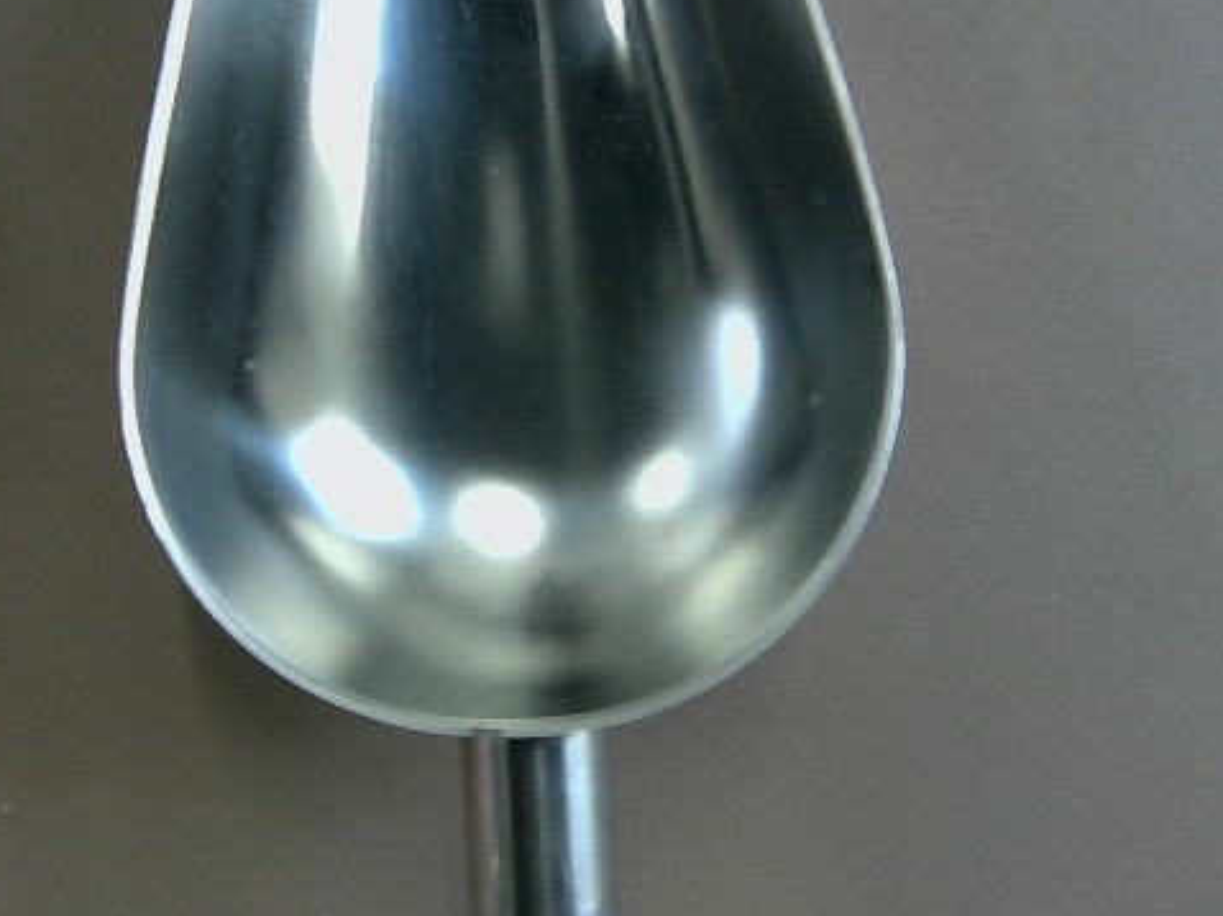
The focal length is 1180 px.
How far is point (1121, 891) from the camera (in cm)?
18.7
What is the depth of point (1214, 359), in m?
0.18
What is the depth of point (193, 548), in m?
0.15
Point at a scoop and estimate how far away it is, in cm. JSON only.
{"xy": [515, 344], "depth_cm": 17.0}
